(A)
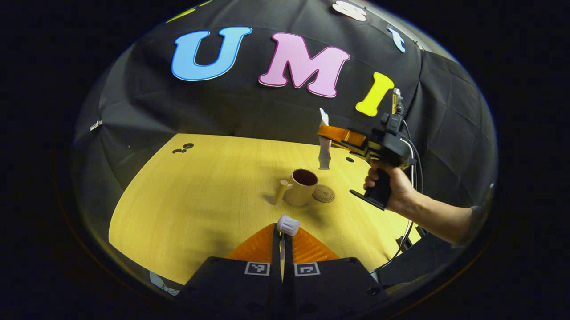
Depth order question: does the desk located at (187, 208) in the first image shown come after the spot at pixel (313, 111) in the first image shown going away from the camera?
No
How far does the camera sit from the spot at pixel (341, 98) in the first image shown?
571 mm
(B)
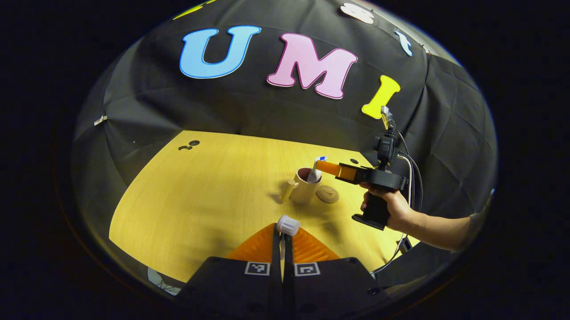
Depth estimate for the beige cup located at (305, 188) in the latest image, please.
378 mm
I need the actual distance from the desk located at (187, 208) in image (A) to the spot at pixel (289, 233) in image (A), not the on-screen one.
333 mm
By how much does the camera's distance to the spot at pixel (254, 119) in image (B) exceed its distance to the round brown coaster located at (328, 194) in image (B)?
143 mm
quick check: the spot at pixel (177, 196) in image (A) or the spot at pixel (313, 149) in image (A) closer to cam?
The spot at pixel (177, 196) in image (A)
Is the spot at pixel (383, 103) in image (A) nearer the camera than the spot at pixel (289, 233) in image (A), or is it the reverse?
The spot at pixel (289, 233) in image (A)
